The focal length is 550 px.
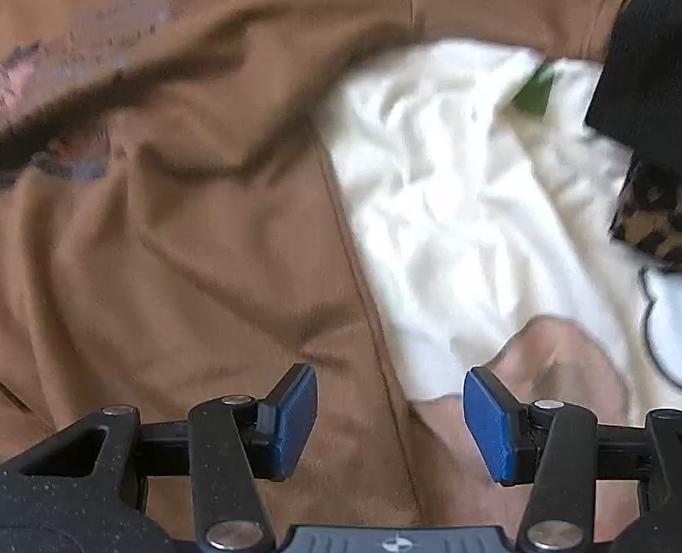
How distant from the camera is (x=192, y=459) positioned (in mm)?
76

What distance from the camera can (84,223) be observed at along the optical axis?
309 mm

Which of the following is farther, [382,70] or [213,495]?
[382,70]

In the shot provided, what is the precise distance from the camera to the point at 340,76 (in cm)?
31.7

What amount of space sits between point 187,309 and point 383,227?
112 mm

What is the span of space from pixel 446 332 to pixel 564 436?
0.557 ft

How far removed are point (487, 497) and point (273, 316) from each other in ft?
0.435

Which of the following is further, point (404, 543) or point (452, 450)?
point (452, 450)

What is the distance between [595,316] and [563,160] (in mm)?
96

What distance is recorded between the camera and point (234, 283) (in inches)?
10.85

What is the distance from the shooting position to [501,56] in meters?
0.305

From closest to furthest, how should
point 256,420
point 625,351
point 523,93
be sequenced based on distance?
1. point 256,420
2. point 625,351
3. point 523,93

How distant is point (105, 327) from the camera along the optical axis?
0.908 ft

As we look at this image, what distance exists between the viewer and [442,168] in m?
0.289

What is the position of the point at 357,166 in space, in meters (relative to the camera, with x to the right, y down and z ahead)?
(0.009, -0.062, 0.303)

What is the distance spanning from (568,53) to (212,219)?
0.235 metres

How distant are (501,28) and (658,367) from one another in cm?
22.5

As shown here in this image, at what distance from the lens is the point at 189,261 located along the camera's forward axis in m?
0.283

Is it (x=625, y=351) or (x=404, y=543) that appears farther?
(x=625, y=351)

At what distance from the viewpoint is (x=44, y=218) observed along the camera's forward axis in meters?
0.316

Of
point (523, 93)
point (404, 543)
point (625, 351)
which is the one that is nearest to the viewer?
point (404, 543)

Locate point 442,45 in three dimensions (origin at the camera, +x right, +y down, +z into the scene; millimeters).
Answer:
(62, -147, 321)

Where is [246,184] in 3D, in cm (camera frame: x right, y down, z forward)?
(-5.4, -5.1, 30.0)
